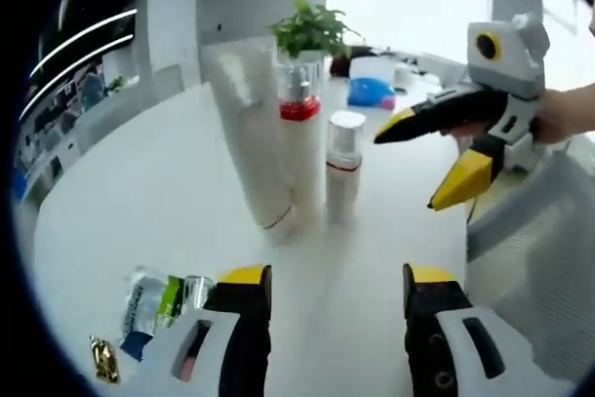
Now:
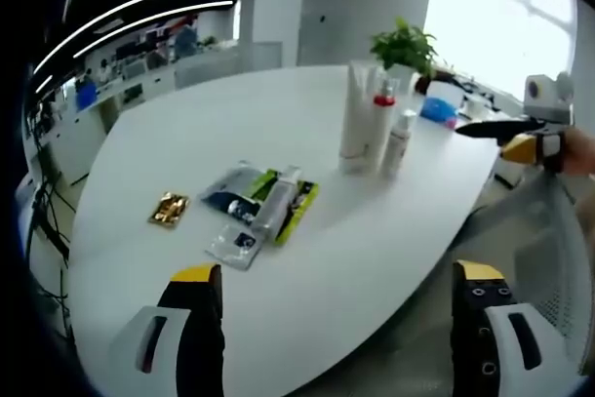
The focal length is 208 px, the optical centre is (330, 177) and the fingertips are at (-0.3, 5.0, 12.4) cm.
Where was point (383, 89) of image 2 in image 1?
[296, 87]
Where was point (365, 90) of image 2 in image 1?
[251, 99]
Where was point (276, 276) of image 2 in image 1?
out of view
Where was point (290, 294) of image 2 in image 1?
out of view
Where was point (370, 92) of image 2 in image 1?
[269, 101]
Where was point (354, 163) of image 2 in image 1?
[284, 225]
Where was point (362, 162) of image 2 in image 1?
[294, 217]
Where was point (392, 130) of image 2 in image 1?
[328, 158]
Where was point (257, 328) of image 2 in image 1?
out of view
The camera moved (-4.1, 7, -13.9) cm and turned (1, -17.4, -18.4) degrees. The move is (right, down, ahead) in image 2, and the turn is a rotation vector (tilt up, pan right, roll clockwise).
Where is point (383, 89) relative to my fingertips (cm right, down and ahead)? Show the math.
Match in image 1: (296, 87)
Lens distortion: small
Corrected for the turn = (296, 87) rotated by (-1, 17.4, 18.4) degrees = (389, 94)
Parallax in x = 389 - 383 = 6 px, too small to triangulate
Estimated depth ≈ 29.6 cm
Right of the camera ≈ 8.4 cm
Down from the camera ≈ -13.9 cm
Offset = (right, down, depth) - fingertips = (8.4, -13.9, 29.6) - (-0.3, 5.0, 12.4) = (8.7, -18.9, 17.2) cm
Would the fingertips close on that exact spot? no
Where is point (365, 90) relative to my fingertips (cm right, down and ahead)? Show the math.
Match in image 1: (251, 99)
Lens distortion: too large to triangulate
Estimated depth ≈ 27.1 cm
Right of the camera ≈ 4.9 cm
Down from the camera ≈ -12.3 cm
Offset = (right, down, depth) - fingertips = (4.9, -12.3, 27.1) - (-0.3, 5.0, 12.4) = (5.2, -17.3, 14.7) cm
Would the fingertips close on that exact spot? no
